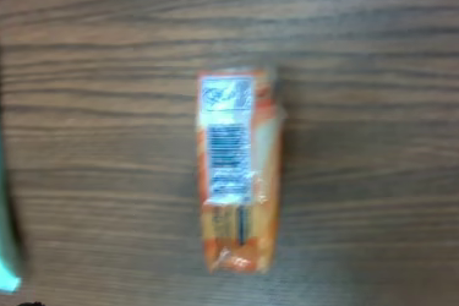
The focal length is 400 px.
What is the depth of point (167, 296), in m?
0.216
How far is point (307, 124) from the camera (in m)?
0.180
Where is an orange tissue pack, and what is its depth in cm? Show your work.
Location: (240, 119)
Endpoints: (239, 69), (239, 272)
Span in the image = 272 − 69 = 203 px
True span ≈ 7.2 cm
Distance from the camera = focal length × true span / span in the image = 400 × 7.2 / 203 = 14.2 cm
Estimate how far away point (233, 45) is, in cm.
17.8
